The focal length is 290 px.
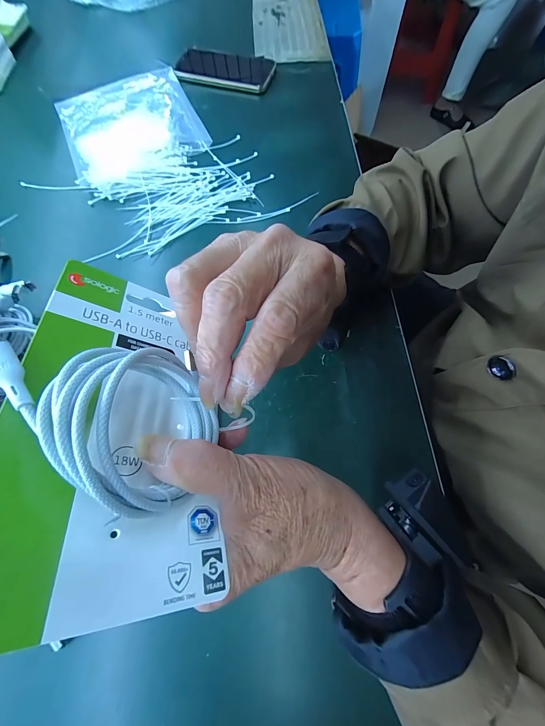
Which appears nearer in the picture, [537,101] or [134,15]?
[537,101]

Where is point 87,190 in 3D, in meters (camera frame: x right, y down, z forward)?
(-0.251, -0.233, 0.404)

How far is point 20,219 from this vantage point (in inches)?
15.65

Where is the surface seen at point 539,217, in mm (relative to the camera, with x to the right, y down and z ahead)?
(209, -112, 218)

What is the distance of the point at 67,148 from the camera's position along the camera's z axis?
0.437m

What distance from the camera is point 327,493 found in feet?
0.517

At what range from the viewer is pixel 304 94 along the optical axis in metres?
0.465

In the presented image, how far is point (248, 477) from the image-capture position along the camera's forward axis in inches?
5.86

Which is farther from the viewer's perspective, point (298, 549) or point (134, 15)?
point (134, 15)

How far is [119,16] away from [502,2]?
4.409 feet

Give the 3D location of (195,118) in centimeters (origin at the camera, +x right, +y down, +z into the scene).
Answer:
(-11.5, -36.6, 44.3)

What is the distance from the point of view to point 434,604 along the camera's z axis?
0.486 ft

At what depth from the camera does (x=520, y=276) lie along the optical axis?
0.254 meters

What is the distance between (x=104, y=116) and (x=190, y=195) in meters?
0.215

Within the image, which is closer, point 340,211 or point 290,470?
point 290,470

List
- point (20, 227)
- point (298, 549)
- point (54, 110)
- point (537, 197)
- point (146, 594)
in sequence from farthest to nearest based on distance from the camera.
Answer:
1. point (54, 110)
2. point (20, 227)
3. point (537, 197)
4. point (298, 549)
5. point (146, 594)

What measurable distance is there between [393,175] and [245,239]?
23.0 centimetres

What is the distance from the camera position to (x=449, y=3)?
1129mm

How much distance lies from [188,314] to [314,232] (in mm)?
171

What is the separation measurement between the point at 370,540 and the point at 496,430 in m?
0.158

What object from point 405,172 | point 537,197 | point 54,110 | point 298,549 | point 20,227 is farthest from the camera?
point 54,110

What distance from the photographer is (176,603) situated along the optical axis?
0.380 ft

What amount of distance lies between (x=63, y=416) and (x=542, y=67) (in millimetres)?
2391
